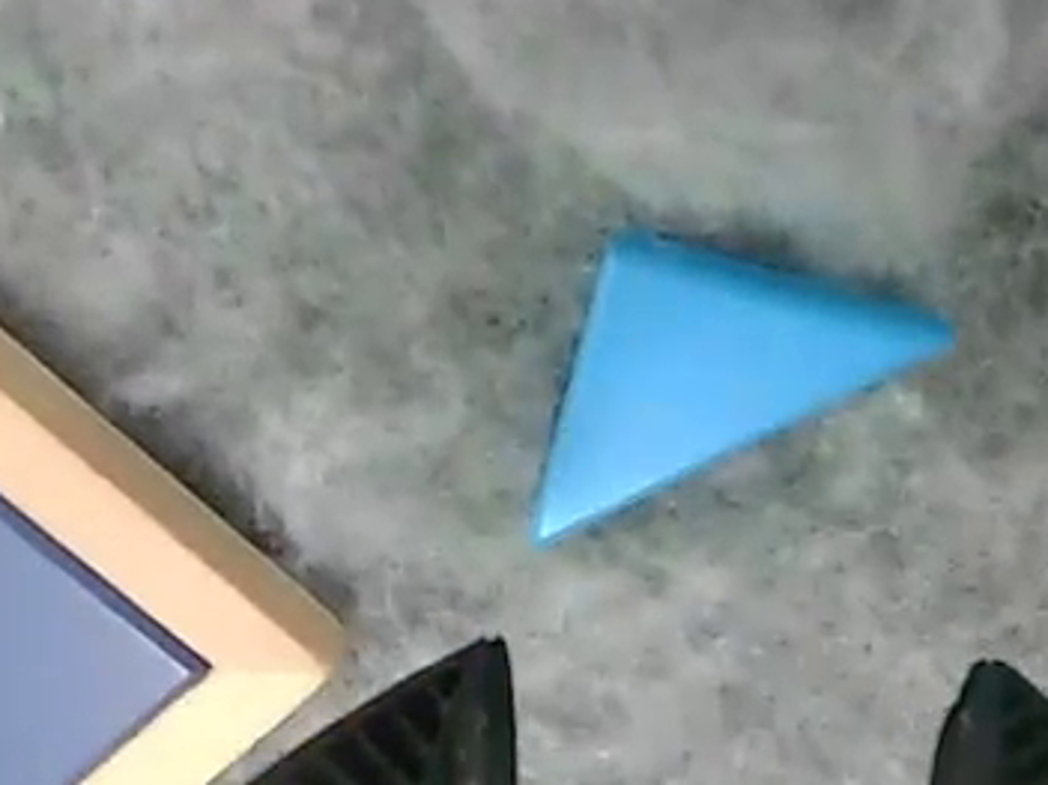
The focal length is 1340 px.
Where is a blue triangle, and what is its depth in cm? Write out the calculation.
Position in the image: (721, 374)
Edge pixels: (643, 231), (748, 445)
Apparent size = √((748 - 643)² + (445 - 231)²) = 238 px
Real size ≈ 2.4 cm
Distance = focal length · real size / apparent size = 1340 · 2.4 / 238 = 13.5 cm
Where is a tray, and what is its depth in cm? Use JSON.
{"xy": [67, 458], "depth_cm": 13.5}
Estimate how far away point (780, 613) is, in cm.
15.1
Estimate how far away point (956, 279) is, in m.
0.134
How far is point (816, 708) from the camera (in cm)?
15.6
